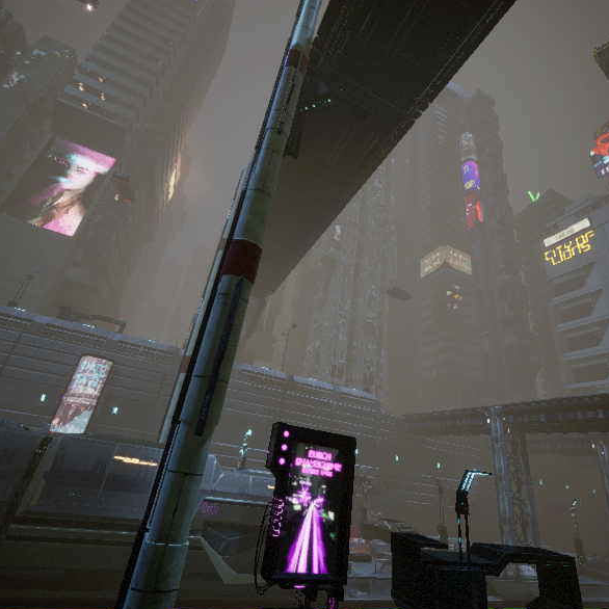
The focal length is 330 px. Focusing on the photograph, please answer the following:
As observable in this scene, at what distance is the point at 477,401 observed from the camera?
2613 inches

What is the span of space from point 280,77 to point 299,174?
22.2 feet

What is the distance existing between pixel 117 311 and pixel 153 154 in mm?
29924

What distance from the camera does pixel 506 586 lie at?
22.2 metres

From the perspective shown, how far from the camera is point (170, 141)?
6016cm

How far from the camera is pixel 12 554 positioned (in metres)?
12.3

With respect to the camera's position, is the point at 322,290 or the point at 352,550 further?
the point at 322,290

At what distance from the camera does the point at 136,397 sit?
3066cm

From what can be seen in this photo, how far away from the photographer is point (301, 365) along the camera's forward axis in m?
67.5

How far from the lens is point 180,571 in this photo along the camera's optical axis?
6.04 metres

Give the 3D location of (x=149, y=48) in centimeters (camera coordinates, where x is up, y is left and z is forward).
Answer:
(4306, 2601, 5586)

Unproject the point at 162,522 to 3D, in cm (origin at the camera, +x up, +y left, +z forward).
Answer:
(-391, 254, 614)

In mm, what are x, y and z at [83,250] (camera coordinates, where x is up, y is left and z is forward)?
(7397, 30336, 46602)

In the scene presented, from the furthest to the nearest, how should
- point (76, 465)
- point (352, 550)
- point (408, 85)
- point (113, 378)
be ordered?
point (113, 378)
point (76, 465)
point (352, 550)
point (408, 85)

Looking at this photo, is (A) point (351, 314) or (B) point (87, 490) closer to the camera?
(B) point (87, 490)

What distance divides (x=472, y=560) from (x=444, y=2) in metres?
17.6

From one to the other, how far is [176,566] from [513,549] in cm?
983

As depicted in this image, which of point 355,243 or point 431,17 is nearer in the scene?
point 431,17

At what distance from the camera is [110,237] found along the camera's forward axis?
48.6 m

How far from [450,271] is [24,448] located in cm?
7866

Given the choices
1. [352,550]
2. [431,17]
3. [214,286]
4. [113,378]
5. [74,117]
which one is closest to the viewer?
[214,286]

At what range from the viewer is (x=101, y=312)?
51.5 meters

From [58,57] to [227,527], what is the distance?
72.4 m
